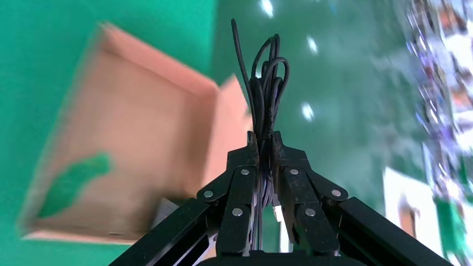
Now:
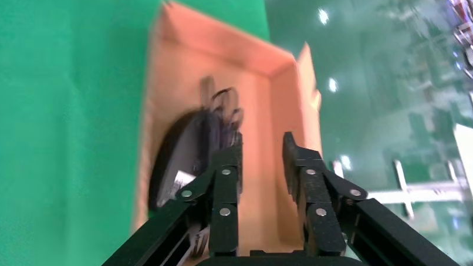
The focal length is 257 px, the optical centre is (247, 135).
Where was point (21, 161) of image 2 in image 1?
out of view
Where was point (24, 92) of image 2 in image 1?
out of view
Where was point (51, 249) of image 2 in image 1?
out of view
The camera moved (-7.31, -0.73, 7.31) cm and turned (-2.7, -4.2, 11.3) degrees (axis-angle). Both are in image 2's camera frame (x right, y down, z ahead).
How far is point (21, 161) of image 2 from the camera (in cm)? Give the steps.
In image 1: out of view, so can't triangulate
Estimated depth ~ 18.2 cm
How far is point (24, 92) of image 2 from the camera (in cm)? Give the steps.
In image 1: out of view, so can't triangulate
Estimated depth ~ 19.4 cm
